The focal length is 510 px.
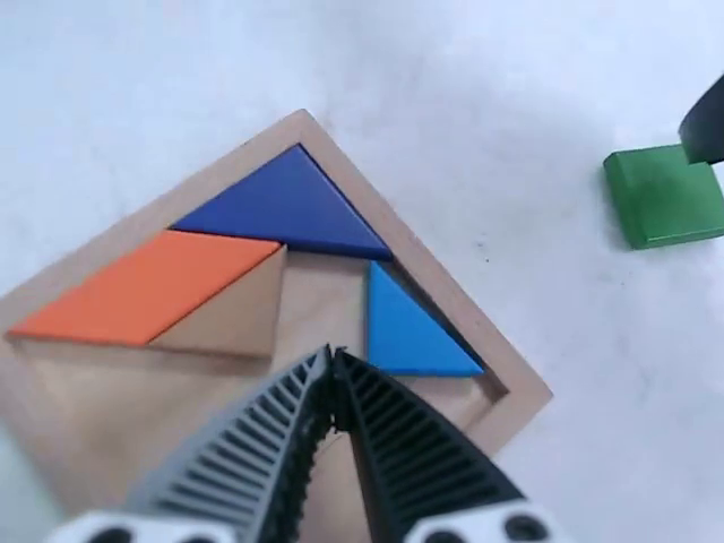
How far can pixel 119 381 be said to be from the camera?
0.471 ft

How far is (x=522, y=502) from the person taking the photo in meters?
0.080

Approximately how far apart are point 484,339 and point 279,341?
61mm

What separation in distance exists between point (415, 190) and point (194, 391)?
9.4 cm

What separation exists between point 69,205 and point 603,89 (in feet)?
0.626

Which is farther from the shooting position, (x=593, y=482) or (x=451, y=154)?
(x=451, y=154)

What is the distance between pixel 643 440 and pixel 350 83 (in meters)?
0.152

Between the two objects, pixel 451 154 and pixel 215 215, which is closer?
pixel 215 215

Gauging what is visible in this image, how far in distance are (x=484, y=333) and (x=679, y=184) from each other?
3.50 inches

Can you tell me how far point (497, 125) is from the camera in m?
0.184

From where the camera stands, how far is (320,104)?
0.178 meters

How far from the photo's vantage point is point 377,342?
0.148m

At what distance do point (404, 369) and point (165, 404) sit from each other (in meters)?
0.068

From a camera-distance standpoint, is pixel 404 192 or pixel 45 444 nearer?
pixel 45 444

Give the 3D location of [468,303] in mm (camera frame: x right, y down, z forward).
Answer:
(33, 10, 157)

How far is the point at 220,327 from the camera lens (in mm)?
145

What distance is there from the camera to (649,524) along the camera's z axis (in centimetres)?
15.2

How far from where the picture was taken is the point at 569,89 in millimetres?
192

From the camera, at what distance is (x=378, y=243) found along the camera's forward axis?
6.15 inches

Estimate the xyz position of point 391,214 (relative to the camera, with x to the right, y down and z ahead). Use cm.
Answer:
(0.9, -1.8, 16.0)

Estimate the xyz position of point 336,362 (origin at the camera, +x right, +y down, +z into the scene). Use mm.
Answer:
(-6, 21, 119)
